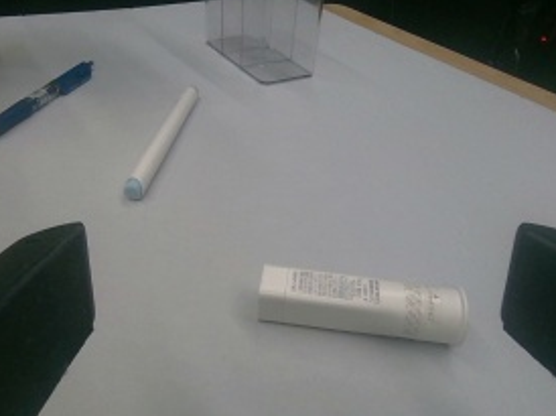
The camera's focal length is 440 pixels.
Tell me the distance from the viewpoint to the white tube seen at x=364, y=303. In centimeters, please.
18.7 centimeters.
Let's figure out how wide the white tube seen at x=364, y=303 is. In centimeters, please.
2.4 centimeters.
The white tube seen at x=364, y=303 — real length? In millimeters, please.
87 millimeters.
